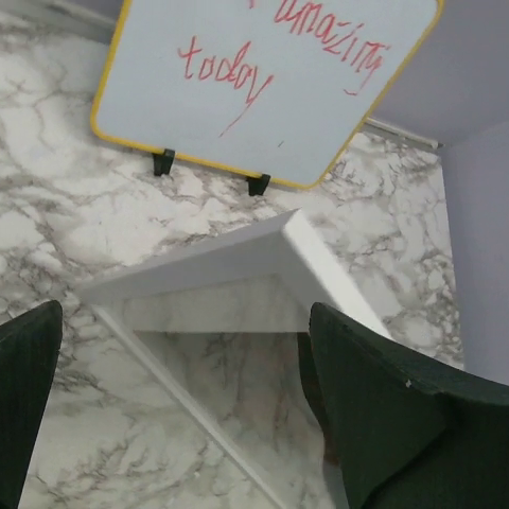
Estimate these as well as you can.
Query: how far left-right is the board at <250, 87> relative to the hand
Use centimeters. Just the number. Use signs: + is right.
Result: +6.1
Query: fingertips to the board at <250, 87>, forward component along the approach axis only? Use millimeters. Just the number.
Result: 380
